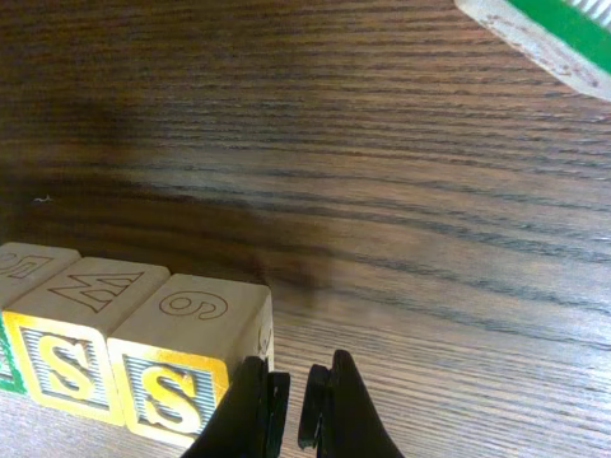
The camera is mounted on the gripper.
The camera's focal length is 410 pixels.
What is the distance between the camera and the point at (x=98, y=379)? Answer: 0.094 m.
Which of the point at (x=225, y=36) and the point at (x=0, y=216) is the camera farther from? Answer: The point at (x=0, y=216).
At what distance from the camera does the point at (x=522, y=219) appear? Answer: 0.089 m.
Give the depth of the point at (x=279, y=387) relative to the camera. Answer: 0.082 m.
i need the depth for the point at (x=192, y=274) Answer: 0.115 m.
